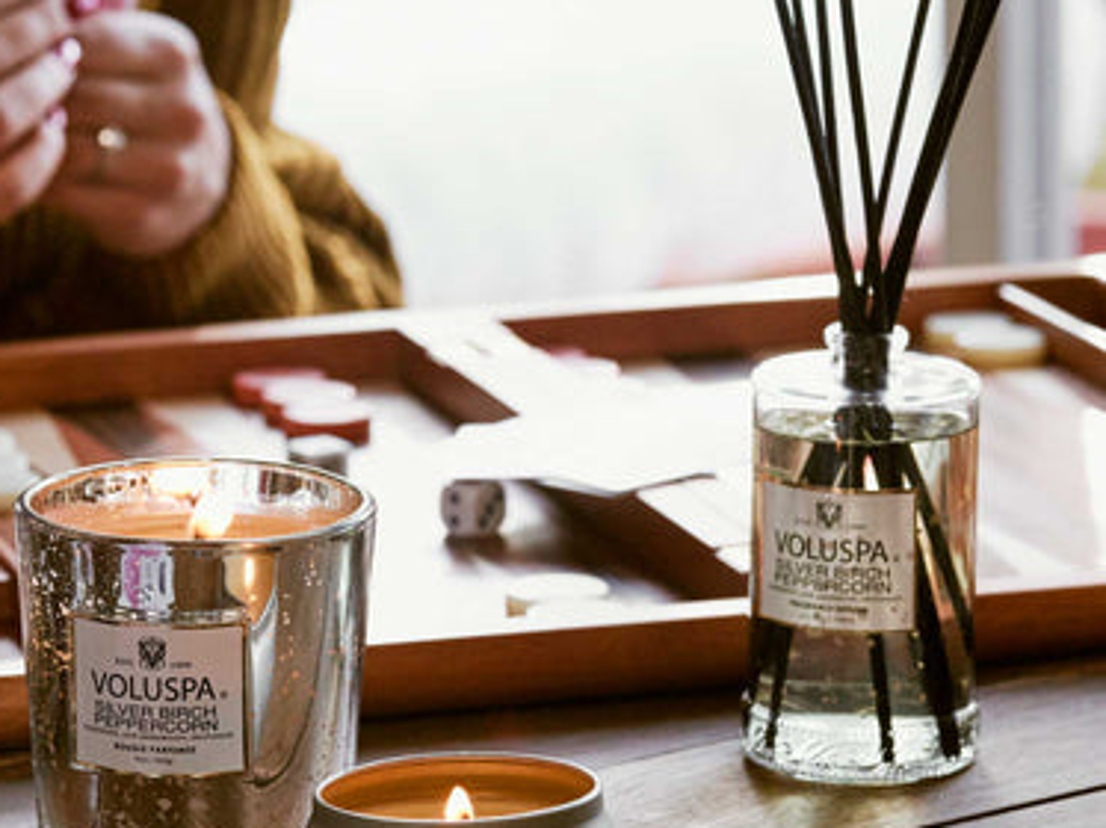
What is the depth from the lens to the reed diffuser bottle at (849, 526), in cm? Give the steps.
Opposite edges: (837, 324), (834, 786)
Real size parallel to the image plane: about 12.1 cm
Apparent size = sqrt((837 - 834)^2 + (786 - 324)^2) = 462 px
Focal length: about 5660 px
Depth = focal length * real size / apparent size = 5660 * 12.1 / 462 = 148.2 cm
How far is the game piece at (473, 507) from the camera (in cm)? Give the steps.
Opposite edges: (439, 510), (506, 510)
Real size parallel to the image plane: about 2.0 cm
Apparent size = 506 - 439 = 67 px
Depth = focal length * real size / apparent size = 5660 * 2.0 / 67 = 169.0 cm
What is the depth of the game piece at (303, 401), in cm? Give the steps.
Opposite edges: (261, 407), (357, 391)
Real size parallel to the image plane: about 3.2 cm
Apparent size = sqrt((357 - 261)^2 + (407 - 391)^2) = 97 px
Depth = focal length * real size / apparent size = 5660 * 3.2 / 97 = 186.7 cm
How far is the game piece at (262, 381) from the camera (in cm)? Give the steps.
Opposite edges: (230, 386), (325, 377)
Real size parallel to the image plane: about 3.3 cm
Apparent size = sqrt((325 - 230)^2 + (386 - 377)^2) = 95 px
Depth = focal length * real size / apparent size = 5660 * 3.3 / 95 = 196.6 cm
